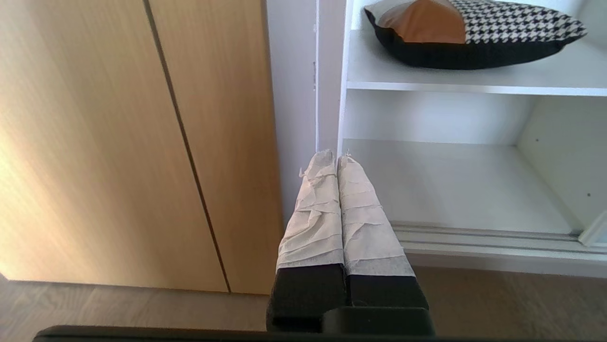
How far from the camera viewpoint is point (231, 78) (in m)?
0.49

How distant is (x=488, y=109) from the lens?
123.6 centimetres

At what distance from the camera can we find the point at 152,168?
0.61 metres

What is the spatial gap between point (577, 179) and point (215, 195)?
1112mm

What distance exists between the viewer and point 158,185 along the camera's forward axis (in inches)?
24.96

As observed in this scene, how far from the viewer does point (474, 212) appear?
1037 millimetres

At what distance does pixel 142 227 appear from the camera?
0.72 m

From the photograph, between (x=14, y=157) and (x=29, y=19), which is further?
(x=14, y=157)

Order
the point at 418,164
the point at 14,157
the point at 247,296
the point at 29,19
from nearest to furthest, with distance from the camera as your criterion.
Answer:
1. the point at 29,19
2. the point at 14,157
3. the point at 247,296
4. the point at 418,164

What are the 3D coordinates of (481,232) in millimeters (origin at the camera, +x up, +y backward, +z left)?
(-179, -978, -567)

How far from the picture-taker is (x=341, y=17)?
55.0 cm

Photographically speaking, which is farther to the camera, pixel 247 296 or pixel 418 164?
pixel 418 164

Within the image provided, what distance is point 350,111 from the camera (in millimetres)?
1290

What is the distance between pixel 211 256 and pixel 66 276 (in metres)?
0.46

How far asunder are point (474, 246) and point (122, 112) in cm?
98.6

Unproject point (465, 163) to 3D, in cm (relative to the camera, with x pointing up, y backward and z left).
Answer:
(4.9, -124.0, -65.3)

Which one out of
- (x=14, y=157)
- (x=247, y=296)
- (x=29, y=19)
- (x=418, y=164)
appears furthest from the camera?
(x=418, y=164)

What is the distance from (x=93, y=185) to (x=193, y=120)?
0.30m

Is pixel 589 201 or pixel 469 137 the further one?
pixel 469 137

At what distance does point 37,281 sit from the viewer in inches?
35.86

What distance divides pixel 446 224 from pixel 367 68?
563mm

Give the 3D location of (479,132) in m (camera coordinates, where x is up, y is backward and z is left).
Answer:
(0.182, -1.299, -0.743)

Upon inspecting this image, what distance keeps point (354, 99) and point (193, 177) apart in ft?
2.71
